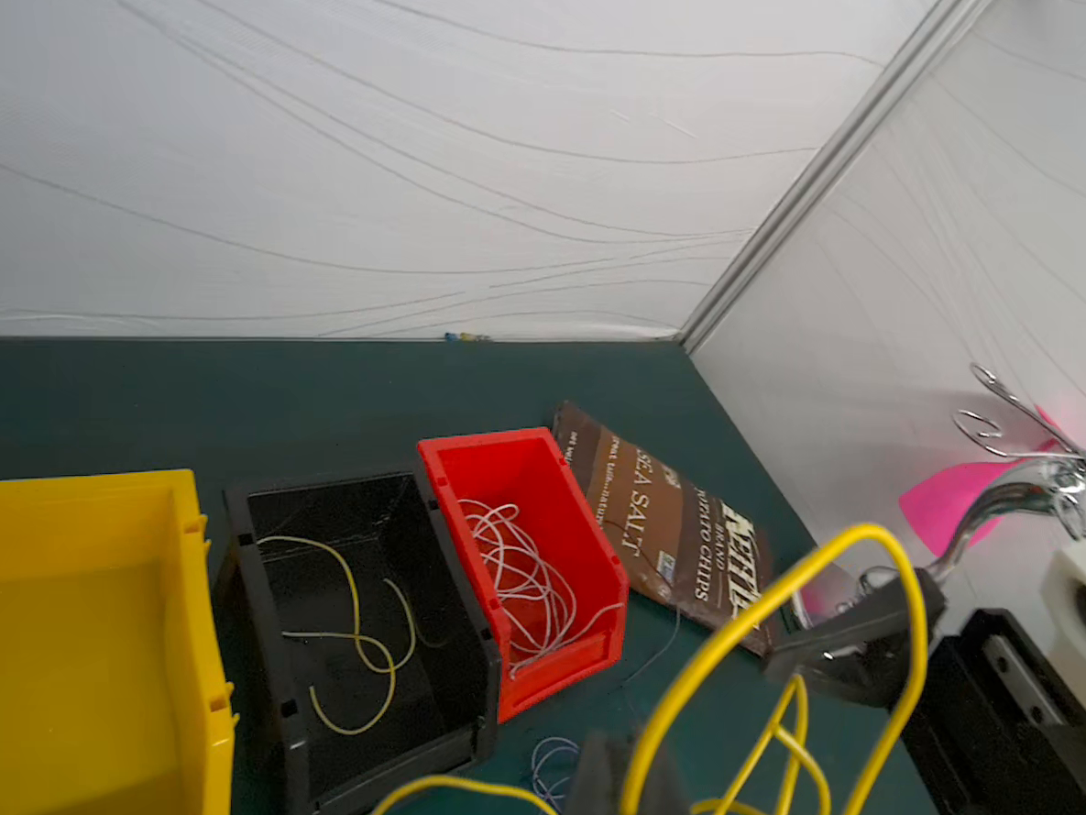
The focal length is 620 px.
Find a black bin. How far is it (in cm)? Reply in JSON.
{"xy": [376, 518], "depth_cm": 43.7}
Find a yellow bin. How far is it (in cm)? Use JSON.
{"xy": [22, 758], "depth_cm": 28.9}
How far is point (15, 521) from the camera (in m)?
0.295
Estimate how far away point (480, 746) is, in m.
0.371
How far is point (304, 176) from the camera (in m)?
0.449
